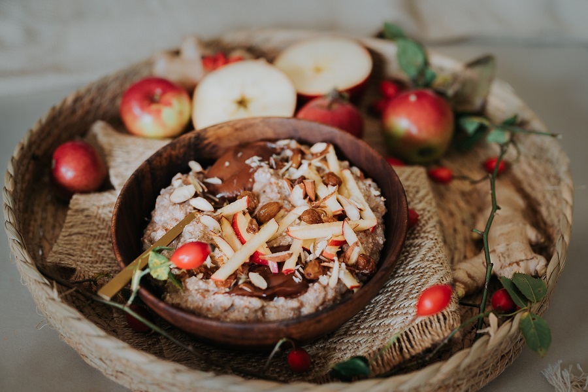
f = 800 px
1. Estimate the distance that separates the apple slice located at <243, 93> and the ginger root located at <502, 243>. Answer in cm. Tell me briefly.
Somewhere around 18.4 centimeters.
2. Depth-wise, the ginger root located at <502, 243> or the apple slice located at <243, 93>: which comes first? Answer in a sentence.
That would be the ginger root.
3. Where along the depth axis is the whole red apple located at <418, 125>, counting from the camera (cm)? Tell me briefly.
49.7 centimeters or so.
4. From this vantage point, how far off is the point at <63, 46> (cm)? Tell me briefly.
Close to 60.3 centimeters.
5. What's the camera's distance to the point at <2, 121> (cm)? Tell me briefly.
Somewhere near 55.2 centimeters.
